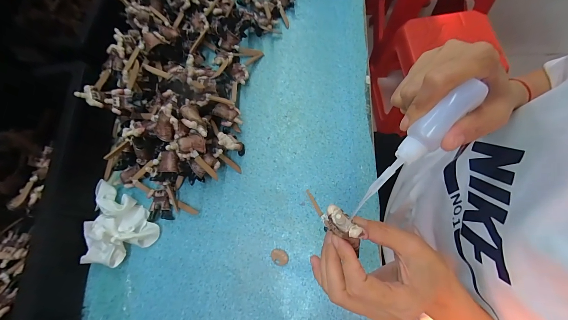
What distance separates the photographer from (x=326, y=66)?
1.430 ft

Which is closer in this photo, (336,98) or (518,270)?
(518,270)

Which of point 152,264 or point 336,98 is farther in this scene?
point 336,98

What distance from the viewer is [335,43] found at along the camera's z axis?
45.2 cm

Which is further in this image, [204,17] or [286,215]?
[204,17]

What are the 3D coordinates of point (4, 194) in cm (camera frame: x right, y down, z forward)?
(-44.9, 5.5, 39.7)

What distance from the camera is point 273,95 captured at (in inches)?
16.81

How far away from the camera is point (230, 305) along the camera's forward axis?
333 millimetres

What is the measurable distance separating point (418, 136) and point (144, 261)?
38.4 cm

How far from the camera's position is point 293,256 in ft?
1.125

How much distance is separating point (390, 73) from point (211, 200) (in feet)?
3.818

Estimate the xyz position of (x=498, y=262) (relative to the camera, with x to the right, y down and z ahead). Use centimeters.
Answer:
(18.5, 8.8, 21.3)

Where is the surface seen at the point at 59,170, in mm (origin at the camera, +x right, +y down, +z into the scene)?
(-330, 15, 364)

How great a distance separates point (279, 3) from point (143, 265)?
1.632ft

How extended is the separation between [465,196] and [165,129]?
14.52 inches

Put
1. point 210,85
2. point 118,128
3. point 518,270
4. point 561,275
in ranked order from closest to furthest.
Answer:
point 561,275, point 518,270, point 210,85, point 118,128

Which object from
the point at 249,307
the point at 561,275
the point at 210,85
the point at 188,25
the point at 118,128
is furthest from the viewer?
the point at 188,25

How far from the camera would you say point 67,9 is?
50.1cm

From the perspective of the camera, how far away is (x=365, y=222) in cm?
20.4

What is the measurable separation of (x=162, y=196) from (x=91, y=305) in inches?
6.89

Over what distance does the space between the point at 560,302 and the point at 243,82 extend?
0.424 metres

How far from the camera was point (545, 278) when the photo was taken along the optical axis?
0.584 feet

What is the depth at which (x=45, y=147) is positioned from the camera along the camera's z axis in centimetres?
41.0
